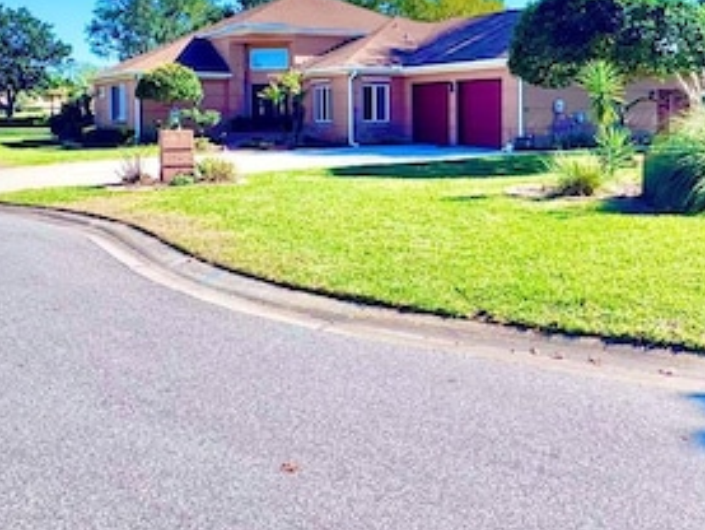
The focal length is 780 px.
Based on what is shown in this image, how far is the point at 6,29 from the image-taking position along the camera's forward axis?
57.3 m

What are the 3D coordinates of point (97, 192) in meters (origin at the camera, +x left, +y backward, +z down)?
(4.39, -14.63, -1.40)

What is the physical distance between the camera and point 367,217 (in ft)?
33.5

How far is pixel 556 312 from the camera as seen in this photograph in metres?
5.85

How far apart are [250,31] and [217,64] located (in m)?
2.20

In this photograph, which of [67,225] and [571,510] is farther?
[67,225]

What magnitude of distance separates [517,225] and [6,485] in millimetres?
6467

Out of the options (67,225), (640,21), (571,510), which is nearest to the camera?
(571,510)

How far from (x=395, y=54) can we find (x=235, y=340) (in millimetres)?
22888

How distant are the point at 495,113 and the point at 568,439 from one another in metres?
19.9

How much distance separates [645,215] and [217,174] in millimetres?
8841

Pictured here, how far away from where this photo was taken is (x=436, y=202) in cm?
1132

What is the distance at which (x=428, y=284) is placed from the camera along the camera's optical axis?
6805 mm

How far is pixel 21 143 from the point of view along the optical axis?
105 feet

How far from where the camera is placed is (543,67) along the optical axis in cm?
1556

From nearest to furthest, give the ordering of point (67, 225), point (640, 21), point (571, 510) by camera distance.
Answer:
point (571, 510), point (67, 225), point (640, 21)

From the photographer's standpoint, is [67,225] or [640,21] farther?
[640,21]

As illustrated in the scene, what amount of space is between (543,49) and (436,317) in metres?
10.9

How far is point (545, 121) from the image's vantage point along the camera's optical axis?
21.7 m

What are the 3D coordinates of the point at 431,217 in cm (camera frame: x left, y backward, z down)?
(-105, -997, -64)

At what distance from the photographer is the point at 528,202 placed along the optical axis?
10.9 metres

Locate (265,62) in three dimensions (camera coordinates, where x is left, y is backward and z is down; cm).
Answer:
(327, -3027, -799)
